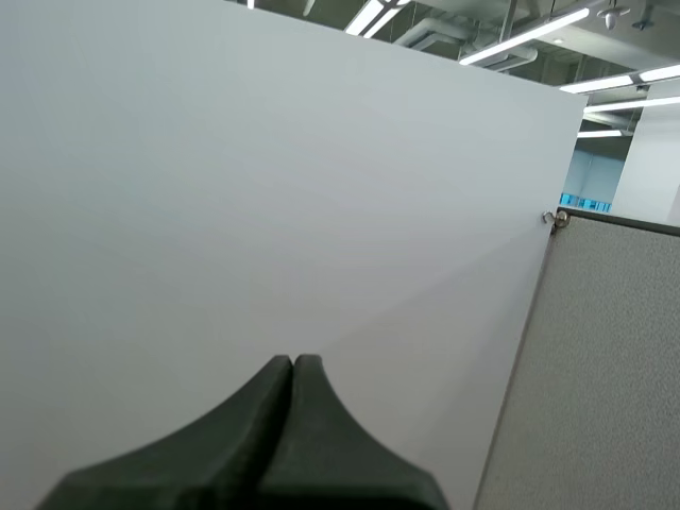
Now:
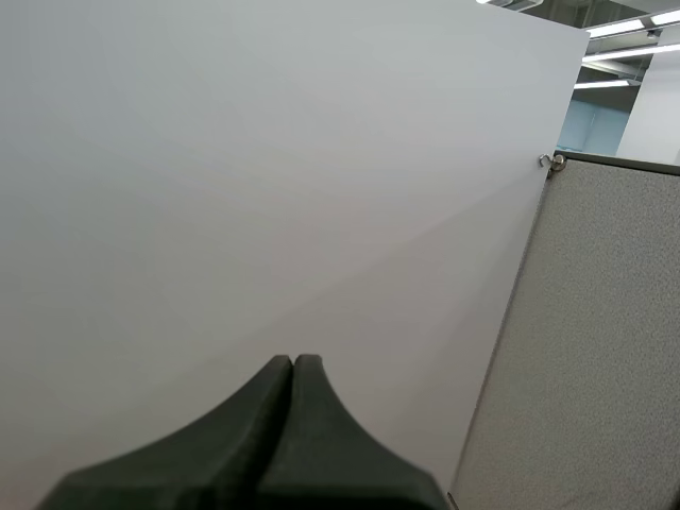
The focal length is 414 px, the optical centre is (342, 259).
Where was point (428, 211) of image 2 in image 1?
[432, 267]
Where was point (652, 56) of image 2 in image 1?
[643, 109]
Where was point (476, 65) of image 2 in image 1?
[478, 126]
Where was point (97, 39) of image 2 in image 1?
[110, 101]
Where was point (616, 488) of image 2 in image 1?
out of view
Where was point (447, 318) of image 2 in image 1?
[453, 375]
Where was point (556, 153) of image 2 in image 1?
[559, 210]
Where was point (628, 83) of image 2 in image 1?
[621, 133]
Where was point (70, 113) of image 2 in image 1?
[79, 170]
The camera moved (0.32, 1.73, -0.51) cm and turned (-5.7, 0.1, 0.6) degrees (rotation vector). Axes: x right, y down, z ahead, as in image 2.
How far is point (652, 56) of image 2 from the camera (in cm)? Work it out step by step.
In image 1: (643, 109)
Lens distortion: small
Without the rotation = (643, 109) rotated by (5.7, -0.1, -0.6) degrees = (653, 57)
Parallax in x = 653 - 652 = 1 px, too small to triangulate
Estimated depth: about 383.7 cm
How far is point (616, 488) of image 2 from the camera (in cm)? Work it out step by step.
In image 1: out of view, so can't triangulate
Estimated depth: about 42.7 cm
